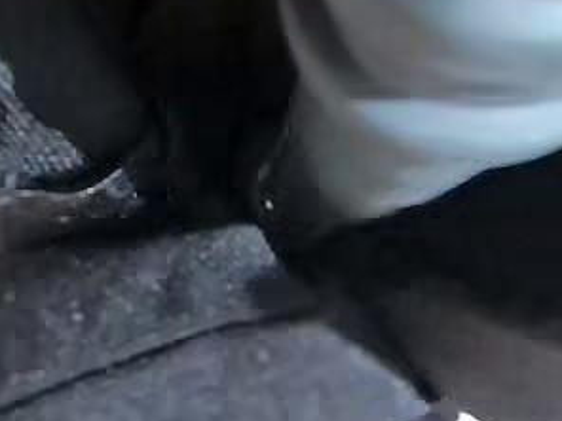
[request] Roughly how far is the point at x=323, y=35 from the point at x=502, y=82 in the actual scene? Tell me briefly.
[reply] Around 0.022 m.
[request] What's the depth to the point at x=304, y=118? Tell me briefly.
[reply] 0.091 m from the camera.
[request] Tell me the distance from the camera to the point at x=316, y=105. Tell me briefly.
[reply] Depth: 0.088 m.
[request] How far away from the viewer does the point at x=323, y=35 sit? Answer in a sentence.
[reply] I'd say 0.079 m.
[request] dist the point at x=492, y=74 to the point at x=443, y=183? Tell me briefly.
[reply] About 0.022 m apart.
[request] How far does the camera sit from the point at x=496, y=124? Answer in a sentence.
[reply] I'd estimate 0.075 m.
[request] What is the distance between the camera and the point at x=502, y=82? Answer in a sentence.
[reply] It's 0.071 m away.
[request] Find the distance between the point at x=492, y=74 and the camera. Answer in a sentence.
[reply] The depth is 0.070 m.
